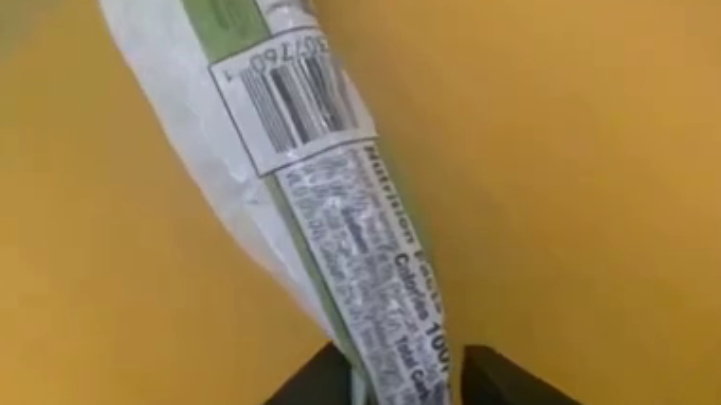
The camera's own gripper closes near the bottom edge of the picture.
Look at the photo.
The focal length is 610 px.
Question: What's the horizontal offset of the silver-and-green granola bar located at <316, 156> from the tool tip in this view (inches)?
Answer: Left 0.6 in

